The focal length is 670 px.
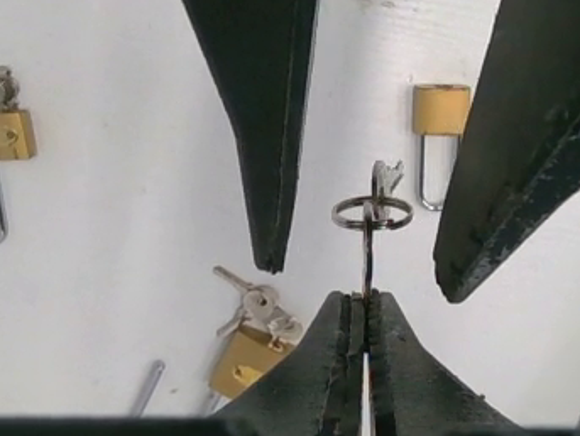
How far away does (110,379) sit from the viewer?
435mm

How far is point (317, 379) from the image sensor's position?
92mm

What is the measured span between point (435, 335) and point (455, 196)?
0.313 meters

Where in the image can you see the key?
(369,259)

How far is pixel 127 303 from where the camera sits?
417mm

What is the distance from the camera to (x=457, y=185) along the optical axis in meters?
0.118

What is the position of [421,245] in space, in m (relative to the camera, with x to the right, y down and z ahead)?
(0.080, 0.017, 0.395)

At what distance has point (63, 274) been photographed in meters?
0.412

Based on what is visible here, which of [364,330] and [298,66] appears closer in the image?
[298,66]

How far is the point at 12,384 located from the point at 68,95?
7.56 inches

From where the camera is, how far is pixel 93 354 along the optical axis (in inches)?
16.92

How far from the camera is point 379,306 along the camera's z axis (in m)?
0.128

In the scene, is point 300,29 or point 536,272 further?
point 536,272

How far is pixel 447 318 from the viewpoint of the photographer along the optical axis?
411mm

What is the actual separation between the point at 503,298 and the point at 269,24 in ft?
1.199

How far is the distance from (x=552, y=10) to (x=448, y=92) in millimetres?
275

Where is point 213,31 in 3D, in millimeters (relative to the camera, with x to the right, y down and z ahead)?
(-8, -20, 74)

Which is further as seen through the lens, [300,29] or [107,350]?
[107,350]
